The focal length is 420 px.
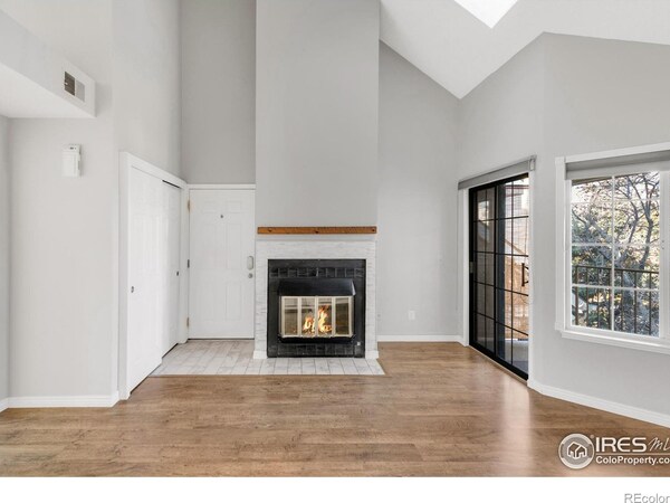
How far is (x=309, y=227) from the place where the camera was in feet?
14.7

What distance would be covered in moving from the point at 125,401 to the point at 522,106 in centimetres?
418

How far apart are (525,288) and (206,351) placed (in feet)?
11.3

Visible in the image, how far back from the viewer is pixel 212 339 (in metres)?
5.29

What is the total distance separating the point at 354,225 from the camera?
4.51 meters

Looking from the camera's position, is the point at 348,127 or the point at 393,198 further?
the point at 393,198

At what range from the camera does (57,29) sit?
3128mm

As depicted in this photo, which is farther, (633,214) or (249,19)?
(249,19)

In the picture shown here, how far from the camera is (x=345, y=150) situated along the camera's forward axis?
177 inches

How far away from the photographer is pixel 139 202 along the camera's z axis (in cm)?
367

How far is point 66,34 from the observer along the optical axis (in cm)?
315

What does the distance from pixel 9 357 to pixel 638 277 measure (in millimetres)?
4727

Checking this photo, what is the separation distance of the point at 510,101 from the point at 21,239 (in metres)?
4.31

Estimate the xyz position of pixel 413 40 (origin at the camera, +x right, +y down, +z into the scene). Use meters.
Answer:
(0.88, -2.34, 4.67)

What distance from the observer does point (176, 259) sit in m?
4.94

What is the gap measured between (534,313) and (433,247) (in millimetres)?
1849

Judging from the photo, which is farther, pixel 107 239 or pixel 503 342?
pixel 503 342

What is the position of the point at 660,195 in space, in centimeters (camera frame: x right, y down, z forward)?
(232, -40, 297)

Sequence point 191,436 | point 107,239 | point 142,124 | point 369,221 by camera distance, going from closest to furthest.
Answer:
point 191,436 < point 107,239 < point 142,124 < point 369,221

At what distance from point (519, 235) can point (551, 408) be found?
5.38ft

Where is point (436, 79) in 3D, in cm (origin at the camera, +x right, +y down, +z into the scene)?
(125, -211, 517)

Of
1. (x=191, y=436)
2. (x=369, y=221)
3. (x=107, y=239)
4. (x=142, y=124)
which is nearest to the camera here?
(x=191, y=436)

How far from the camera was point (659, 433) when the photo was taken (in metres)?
2.77
